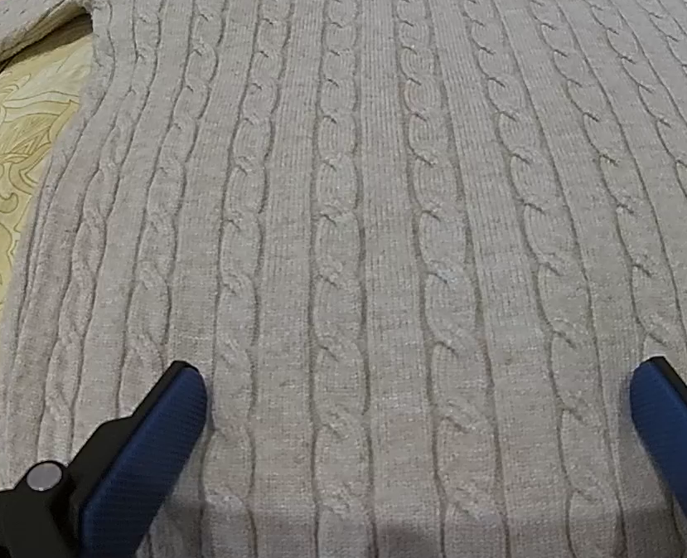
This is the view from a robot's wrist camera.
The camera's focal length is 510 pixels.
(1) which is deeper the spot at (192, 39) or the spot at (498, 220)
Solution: The spot at (192, 39), I'd say.
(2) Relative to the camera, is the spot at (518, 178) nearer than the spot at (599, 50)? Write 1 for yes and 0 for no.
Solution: 1
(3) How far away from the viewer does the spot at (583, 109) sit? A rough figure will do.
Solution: Estimated at 0.14 m.
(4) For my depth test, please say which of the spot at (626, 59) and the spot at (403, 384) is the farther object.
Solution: Probably the spot at (626, 59).
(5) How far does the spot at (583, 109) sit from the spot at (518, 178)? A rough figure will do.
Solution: Looks like 0.04 m.
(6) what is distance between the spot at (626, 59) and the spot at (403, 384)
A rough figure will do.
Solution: 0.14 m
